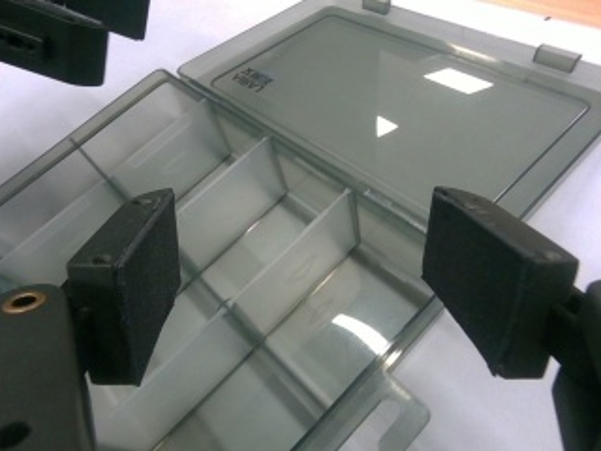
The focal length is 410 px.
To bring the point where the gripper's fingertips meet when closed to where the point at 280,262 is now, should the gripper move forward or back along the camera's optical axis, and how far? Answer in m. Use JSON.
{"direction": "forward", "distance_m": 0.035}

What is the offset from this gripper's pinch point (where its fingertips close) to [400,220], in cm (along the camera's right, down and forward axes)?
(3.5, -1.0, 4.0)

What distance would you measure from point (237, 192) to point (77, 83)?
0.08 metres

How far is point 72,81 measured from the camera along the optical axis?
148mm

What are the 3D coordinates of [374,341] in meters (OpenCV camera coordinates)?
(0.029, 0.046, 0.165)

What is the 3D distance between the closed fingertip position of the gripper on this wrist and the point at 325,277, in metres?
0.07

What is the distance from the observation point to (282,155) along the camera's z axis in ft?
0.61

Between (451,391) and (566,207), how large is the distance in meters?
0.09

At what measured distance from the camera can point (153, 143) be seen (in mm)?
194

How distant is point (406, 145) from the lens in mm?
216

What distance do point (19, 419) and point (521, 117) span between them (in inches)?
9.13

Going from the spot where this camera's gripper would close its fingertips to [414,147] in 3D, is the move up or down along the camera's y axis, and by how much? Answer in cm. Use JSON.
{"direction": "up", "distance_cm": 4.9}

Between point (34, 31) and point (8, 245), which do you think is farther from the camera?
point (8, 245)

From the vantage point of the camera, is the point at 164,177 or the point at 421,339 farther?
the point at 164,177

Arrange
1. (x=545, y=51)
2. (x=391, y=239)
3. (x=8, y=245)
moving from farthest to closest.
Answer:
1. (x=545, y=51)
2. (x=8, y=245)
3. (x=391, y=239)

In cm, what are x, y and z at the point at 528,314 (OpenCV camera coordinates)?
(4.0, 1.6, 7.4)

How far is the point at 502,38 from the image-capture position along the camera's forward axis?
245 millimetres

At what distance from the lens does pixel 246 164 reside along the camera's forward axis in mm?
179

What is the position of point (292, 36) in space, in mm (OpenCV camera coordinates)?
(-6, -136, 292)

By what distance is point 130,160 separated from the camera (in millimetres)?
190

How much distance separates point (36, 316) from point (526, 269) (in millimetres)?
81

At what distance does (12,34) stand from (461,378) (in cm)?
20.1

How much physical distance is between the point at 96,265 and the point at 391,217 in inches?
4.43

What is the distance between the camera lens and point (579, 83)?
21.6 centimetres

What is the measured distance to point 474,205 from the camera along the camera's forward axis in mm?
90

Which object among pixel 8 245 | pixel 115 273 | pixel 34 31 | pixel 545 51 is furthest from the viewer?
pixel 545 51
